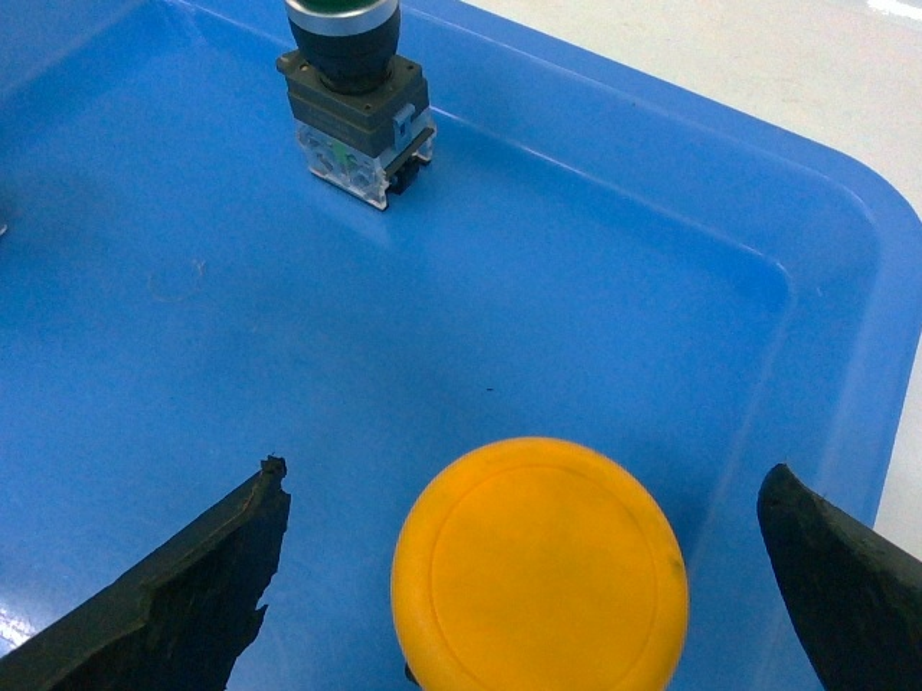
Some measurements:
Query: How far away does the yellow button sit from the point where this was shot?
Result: roughly 7.5 centimeters
